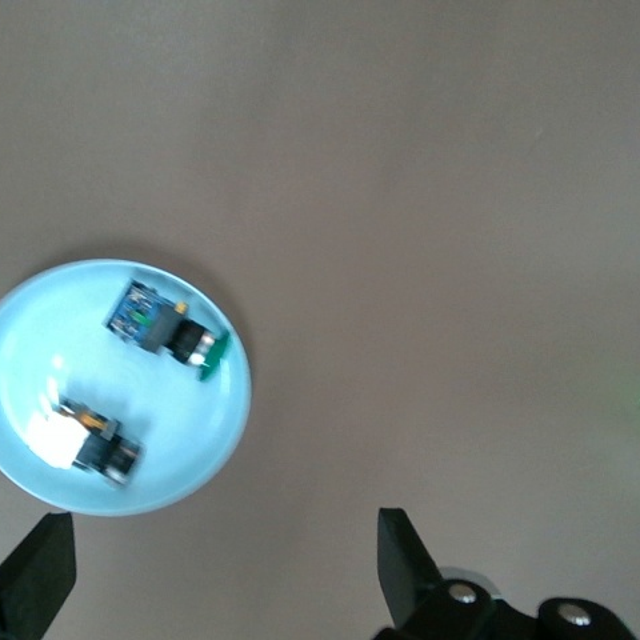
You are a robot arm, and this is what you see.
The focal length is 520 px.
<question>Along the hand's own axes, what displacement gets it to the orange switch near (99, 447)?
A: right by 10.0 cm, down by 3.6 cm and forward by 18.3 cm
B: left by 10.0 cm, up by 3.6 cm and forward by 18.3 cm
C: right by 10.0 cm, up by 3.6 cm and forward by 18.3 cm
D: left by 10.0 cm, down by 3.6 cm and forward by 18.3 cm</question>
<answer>D</answer>
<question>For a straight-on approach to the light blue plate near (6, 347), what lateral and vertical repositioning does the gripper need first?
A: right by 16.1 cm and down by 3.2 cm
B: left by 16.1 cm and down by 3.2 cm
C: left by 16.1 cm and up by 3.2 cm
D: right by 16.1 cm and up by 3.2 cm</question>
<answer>C</answer>
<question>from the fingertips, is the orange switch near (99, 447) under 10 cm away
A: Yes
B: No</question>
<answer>B</answer>
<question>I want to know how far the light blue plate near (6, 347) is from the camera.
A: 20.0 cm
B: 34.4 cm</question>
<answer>B</answer>
